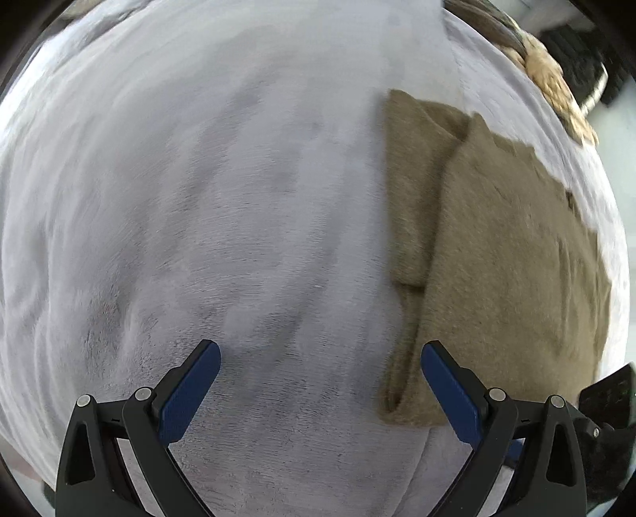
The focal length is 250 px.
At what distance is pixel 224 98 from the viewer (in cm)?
16.5

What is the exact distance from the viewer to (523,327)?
0.558 feet

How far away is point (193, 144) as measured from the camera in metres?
0.158

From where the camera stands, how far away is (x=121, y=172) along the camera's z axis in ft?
0.465

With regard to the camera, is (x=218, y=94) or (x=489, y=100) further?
(x=489, y=100)

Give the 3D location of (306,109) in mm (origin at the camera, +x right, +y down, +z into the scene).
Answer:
(-12, -138, 179)

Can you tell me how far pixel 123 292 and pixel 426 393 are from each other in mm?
226

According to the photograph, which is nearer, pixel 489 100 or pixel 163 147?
pixel 163 147

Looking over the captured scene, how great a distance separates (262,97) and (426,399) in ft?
0.893

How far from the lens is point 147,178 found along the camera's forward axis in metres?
0.149

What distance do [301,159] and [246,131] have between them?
0.053 m

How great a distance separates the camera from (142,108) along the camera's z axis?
14.8 centimetres

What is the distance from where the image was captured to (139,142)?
148 mm

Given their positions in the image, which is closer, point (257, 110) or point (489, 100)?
point (257, 110)

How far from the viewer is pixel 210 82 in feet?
0.536

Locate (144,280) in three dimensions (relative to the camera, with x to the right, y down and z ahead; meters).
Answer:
(-0.124, 0.008, 0.139)

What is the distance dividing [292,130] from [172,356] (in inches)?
7.56

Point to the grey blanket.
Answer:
(238, 198)
